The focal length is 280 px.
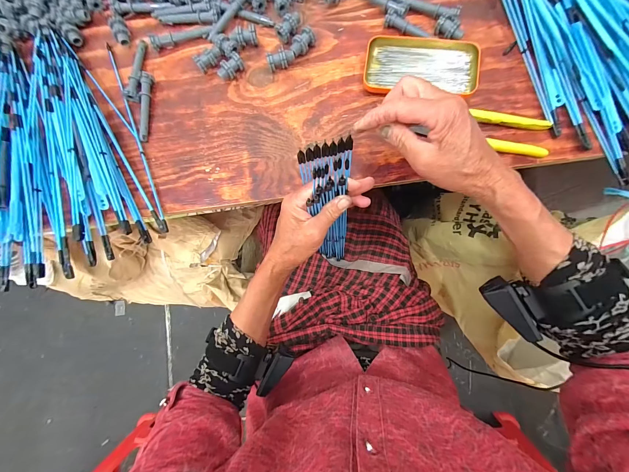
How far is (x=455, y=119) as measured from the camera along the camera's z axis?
0.238 m

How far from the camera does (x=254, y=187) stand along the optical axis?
14.86 inches

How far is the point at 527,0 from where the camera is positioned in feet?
1.203

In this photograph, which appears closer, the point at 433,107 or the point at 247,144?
the point at 433,107

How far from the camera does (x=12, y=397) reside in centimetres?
112.4

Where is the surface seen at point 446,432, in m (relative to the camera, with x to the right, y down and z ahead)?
(0.125, 0.186, 0.262)

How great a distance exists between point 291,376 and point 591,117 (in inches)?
21.84

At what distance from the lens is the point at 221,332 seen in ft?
1.172

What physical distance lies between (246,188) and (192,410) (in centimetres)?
26.9

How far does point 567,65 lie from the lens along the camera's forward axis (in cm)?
35.4

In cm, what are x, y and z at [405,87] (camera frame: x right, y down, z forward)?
(8.9, -14.5, 26.9)

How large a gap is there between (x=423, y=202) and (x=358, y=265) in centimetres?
67.0

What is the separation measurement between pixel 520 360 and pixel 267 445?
0.573 metres

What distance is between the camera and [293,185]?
373 mm

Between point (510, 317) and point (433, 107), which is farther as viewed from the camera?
point (510, 317)

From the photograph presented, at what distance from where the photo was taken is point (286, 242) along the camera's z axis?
33.2cm

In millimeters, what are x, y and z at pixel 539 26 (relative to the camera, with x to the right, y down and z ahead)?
(295, -275, 364)

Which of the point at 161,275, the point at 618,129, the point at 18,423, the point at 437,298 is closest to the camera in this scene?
the point at 618,129

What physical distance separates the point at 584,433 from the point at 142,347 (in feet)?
4.537

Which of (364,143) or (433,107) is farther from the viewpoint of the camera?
(364,143)

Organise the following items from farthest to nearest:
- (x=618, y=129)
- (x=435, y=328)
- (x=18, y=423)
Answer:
(x=18, y=423), (x=435, y=328), (x=618, y=129)

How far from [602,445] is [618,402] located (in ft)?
0.113

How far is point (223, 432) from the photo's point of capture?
0.286 meters
